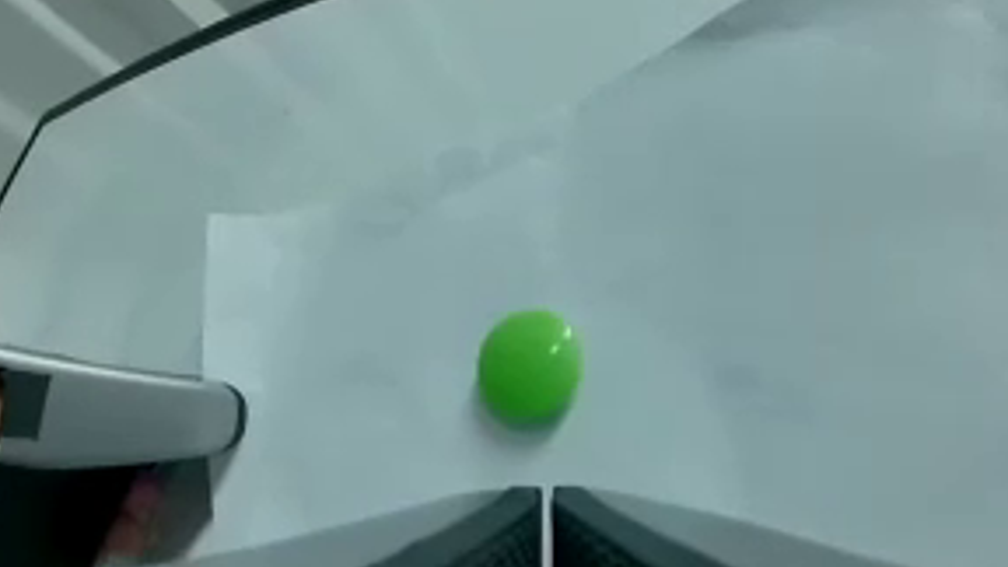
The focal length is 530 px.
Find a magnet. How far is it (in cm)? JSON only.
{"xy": [530, 365], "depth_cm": 13.5}
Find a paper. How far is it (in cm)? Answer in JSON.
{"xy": [922, 264], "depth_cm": 11.7}
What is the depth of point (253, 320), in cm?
18.7
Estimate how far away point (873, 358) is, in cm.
11.2
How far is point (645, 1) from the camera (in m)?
0.196
